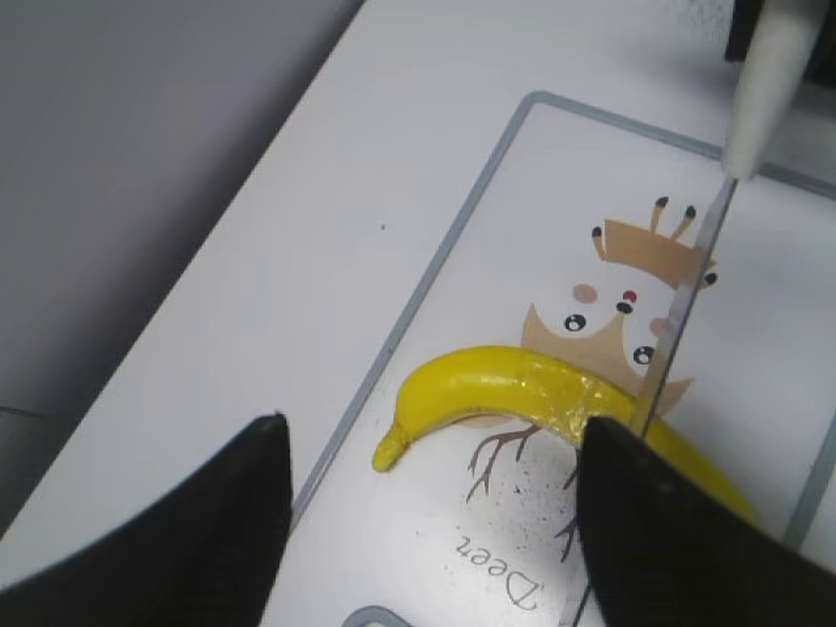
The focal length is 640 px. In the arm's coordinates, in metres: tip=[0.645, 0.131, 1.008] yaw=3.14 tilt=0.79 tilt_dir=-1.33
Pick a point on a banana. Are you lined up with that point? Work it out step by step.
Banana: pixel (527, 384)
Where the gripper would land if it went straight down: (533, 532)
Error right in the image: about 0.005 m
Error up in the image: about 0.065 m
Image right, in the arm's axes = (cos(yaw), sin(yaw)) = (cos(3.14), sin(3.14)) = (-1.000, 0.002)
Image up, in the arm's axes = (-sin(yaw), cos(yaw)) = (-0.002, -1.000)
Move = error right * image right + error up * image up = 0.005 * (-1.000, 0.002) + 0.065 * (-0.002, -1.000) = (-0.005, -0.065) m
Goal = tip + move = (0.645, 0.131) + (-0.005, -0.065) = (0.640, 0.066) m
Distance to move = sqrt((-0.005)^2 + (-0.065)^2) = 0.065 m
Lined up (within 0.02 m)? 0.065 >= 0.02, so no
